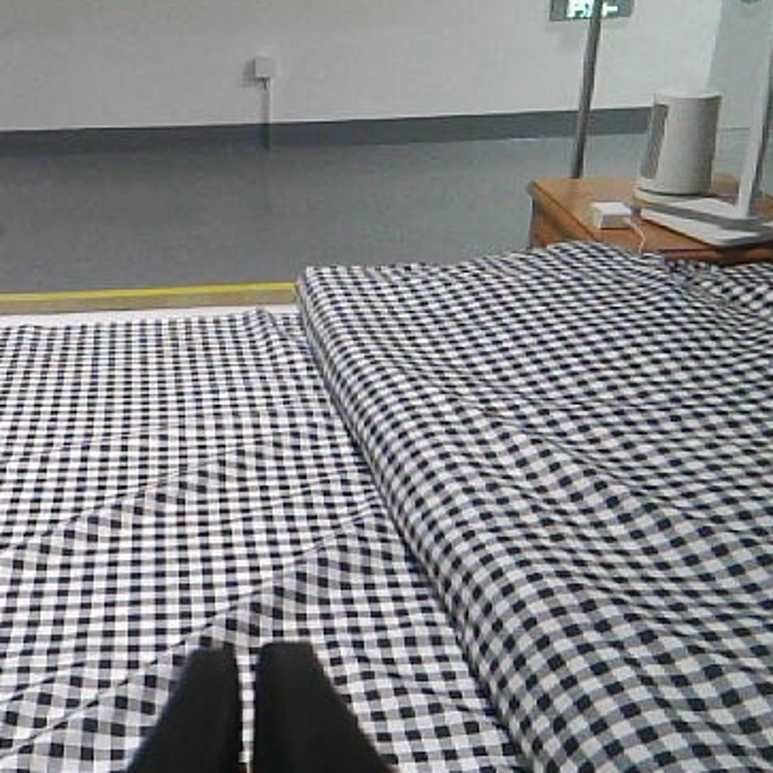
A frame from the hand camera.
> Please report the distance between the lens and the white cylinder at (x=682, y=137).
1.90 m
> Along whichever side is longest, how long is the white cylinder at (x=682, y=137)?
0.17 m
